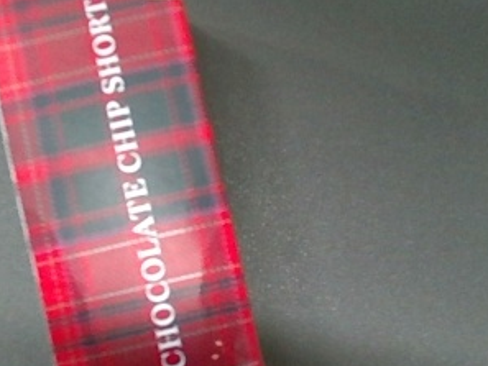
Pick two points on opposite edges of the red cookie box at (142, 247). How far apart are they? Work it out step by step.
Actual size: about 3.8 cm
Opposite edges: (35, 272), (233, 227)
Apparent size = sqrt((233 - 35)^2 + (272 - 227)^2) = 203 px
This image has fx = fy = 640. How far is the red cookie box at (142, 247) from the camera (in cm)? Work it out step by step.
Distance from the camera = focal length * actual size / apparent size = 640 * 3.8 / 203 = 12.0 cm
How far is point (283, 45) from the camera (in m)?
0.211
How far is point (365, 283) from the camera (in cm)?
20.4
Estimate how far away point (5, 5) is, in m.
0.124
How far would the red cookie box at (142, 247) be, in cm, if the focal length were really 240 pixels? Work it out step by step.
Distance from the camera = focal length * actual size / apparent size = 240 * 3.8 / 203 = 4.5 cm
